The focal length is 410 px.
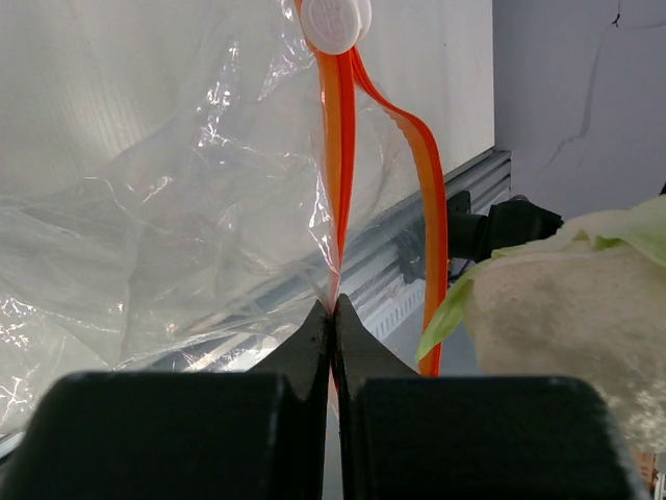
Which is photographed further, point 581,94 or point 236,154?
point 581,94

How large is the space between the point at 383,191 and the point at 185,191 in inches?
9.75

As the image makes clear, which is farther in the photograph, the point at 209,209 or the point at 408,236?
the point at 408,236

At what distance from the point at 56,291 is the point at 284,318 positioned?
0.565ft

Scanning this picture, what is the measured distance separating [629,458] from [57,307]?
27.2cm

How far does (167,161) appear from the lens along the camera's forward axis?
0.27 m

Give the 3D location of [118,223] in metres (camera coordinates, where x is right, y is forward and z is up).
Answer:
(-0.135, 0.250, 0.018)

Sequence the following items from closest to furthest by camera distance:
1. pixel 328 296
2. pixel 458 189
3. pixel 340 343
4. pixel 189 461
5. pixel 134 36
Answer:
1. pixel 189 461
2. pixel 340 343
3. pixel 328 296
4. pixel 134 36
5. pixel 458 189

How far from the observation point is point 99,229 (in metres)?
0.24

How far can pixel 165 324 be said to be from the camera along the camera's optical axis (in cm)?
28.1

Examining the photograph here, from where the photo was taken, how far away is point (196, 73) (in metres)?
0.27

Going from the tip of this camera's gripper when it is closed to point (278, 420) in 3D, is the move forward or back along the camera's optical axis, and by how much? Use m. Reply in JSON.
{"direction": "back", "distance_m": 0.111}

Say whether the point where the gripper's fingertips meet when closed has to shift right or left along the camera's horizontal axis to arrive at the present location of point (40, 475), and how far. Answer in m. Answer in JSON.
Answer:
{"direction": "left", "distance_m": 0.020}

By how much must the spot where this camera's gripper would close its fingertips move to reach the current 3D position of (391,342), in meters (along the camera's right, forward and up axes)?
(0.073, 0.377, -0.097)

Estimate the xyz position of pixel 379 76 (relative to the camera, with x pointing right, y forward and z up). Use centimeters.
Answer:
(4.5, 43.1, 18.8)

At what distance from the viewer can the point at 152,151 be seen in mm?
259

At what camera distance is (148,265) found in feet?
0.87

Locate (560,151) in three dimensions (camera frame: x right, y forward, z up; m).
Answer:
(0.395, 0.711, 0.179)

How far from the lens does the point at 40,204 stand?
218 mm

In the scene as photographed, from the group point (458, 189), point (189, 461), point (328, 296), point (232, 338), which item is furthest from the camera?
point (458, 189)

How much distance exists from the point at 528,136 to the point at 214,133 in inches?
24.95

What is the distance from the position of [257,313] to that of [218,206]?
0.306ft

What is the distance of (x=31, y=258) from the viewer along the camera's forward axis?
0.718ft

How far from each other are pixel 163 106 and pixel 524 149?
2.206ft

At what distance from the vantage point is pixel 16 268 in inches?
8.44

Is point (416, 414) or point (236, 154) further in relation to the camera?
point (236, 154)

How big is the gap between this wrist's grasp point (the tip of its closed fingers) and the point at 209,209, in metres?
0.18
